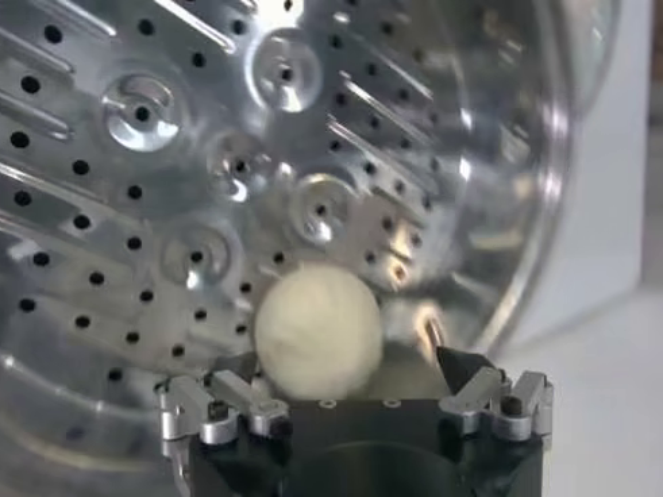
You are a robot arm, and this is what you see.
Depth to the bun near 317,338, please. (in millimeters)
231

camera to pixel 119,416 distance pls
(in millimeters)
225

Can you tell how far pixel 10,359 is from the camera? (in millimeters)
203

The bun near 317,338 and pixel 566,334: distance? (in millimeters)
460

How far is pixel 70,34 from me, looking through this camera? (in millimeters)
187

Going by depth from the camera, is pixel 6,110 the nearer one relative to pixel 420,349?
yes

